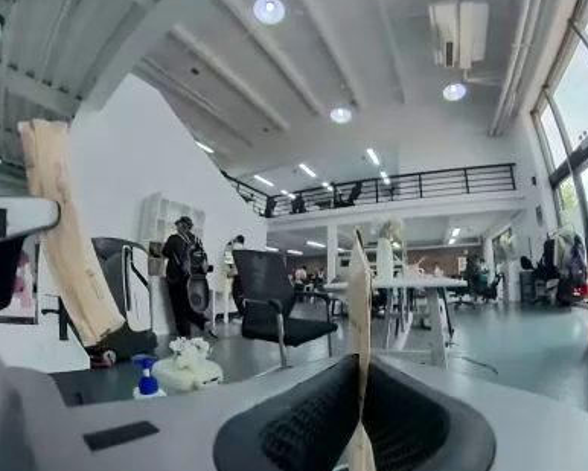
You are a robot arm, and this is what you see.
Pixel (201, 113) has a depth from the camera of 21.4ft.
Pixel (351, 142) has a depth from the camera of 20.2ft.
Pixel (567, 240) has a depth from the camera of 6.4ft.
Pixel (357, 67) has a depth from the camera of 15.7ft.
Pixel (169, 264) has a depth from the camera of 9.7ft.
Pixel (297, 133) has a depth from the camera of 23.3ft.
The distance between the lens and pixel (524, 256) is 10.5ft.
